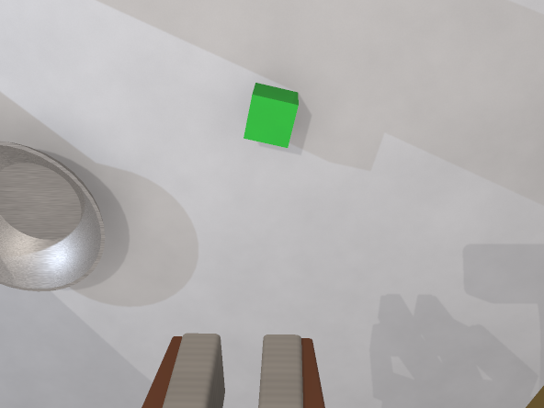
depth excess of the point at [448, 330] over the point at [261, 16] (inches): 5.1
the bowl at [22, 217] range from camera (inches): 15.2
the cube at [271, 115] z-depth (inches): 12.0
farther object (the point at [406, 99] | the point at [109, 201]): point at [109, 201]
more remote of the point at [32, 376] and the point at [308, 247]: point at [32, 376]
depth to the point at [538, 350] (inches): 17.4
